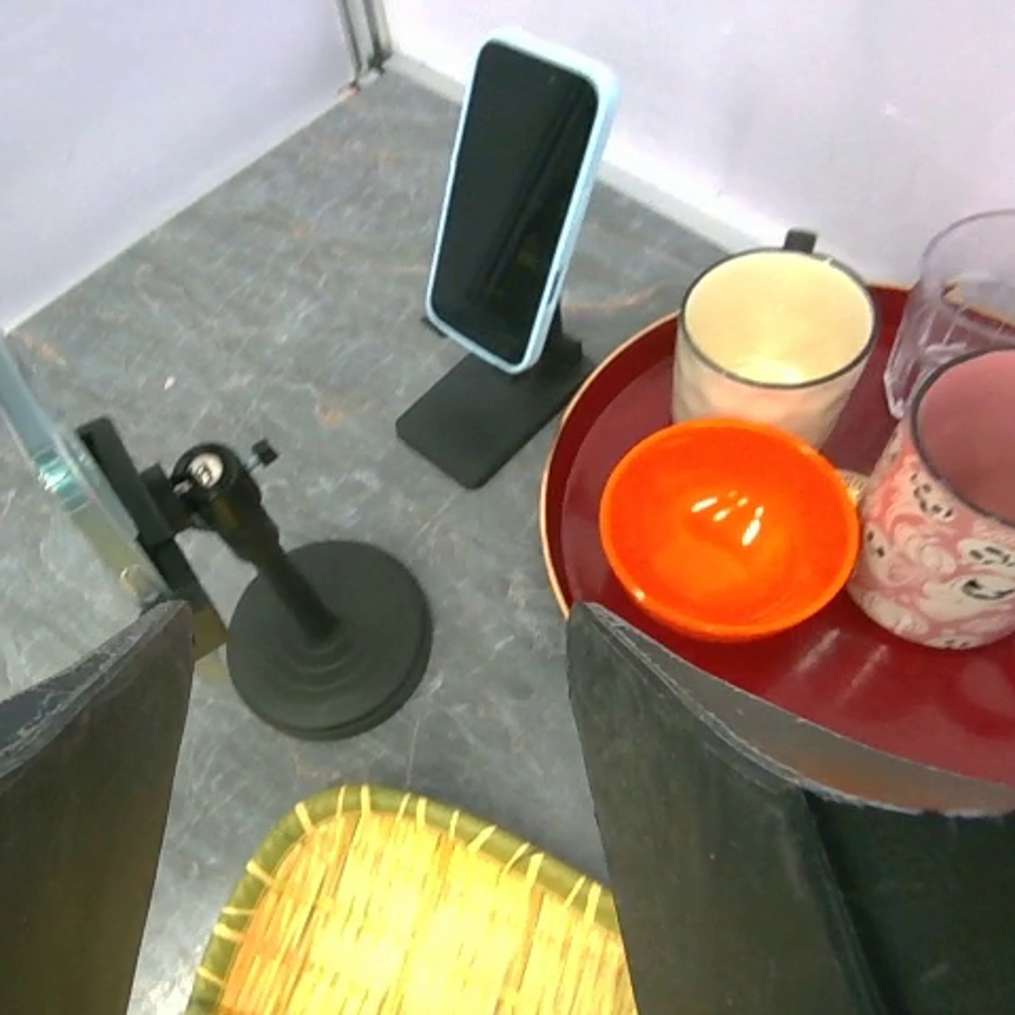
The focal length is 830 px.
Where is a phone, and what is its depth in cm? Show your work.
Pixel: (538, 111)
Endpoints: (471, 349), (556, 45)
Size in pixels = sqrt((556 - 471)^2 + (349 - 45)^2) = 316 px
Real size ≈ 15.0 cm
Depth = focal length * real size / size in pixels = 830 * 15.0 / 316 = 39.4 cm
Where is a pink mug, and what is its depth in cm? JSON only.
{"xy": [967, 502], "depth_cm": 29.6}
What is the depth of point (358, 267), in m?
0.594
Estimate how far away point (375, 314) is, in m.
0.568
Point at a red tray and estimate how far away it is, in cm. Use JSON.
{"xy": [984, 713], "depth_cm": 36.5}
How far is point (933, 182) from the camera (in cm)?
43.6
